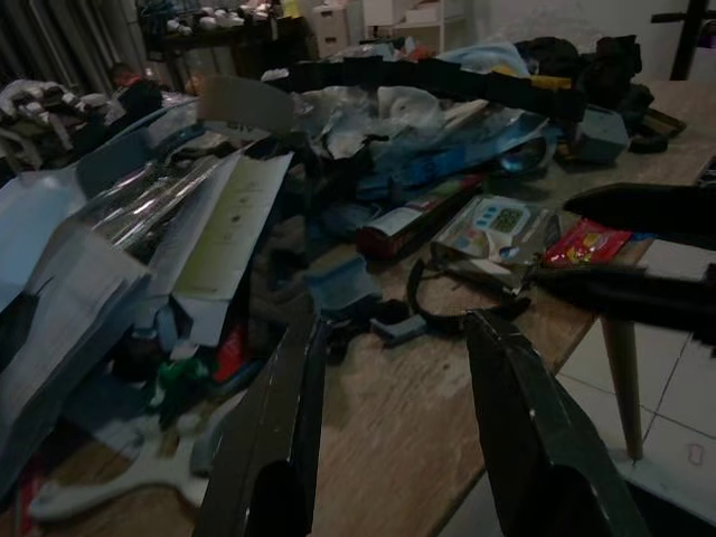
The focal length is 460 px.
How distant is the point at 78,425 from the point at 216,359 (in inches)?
2.78

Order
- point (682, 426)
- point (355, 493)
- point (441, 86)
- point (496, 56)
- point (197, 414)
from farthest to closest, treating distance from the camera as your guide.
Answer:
point (682, 426), point (496, 56), point (441, 86), point (197, 414), point (355, 493)

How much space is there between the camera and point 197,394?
23.4 cm

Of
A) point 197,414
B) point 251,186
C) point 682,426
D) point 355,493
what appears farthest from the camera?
point 682,426

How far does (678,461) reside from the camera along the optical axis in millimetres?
918

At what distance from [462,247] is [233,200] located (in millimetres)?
151

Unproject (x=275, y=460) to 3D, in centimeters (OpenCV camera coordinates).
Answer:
(-1.2, 2.8, 6.7)

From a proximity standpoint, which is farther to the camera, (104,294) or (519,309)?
(519,309)

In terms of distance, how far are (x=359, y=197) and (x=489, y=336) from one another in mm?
317

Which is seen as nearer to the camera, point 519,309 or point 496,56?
point 519,309

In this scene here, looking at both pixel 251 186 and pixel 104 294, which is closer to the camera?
pixel 104 294

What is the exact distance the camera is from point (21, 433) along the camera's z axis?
0.643ft

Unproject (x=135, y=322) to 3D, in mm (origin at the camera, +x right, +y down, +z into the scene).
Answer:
(-120, 30, 244)

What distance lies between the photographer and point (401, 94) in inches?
15.06

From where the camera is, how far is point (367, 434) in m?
0.21

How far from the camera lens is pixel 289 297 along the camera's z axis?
25.1cm

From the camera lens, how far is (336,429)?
0.709ft

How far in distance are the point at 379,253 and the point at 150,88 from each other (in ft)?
0.76

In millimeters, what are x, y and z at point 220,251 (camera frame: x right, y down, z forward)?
(-81, -9, 265)

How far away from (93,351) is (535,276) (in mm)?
241

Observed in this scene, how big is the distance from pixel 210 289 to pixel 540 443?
210 millimetres

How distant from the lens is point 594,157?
1.394 ft

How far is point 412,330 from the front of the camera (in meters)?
0.26
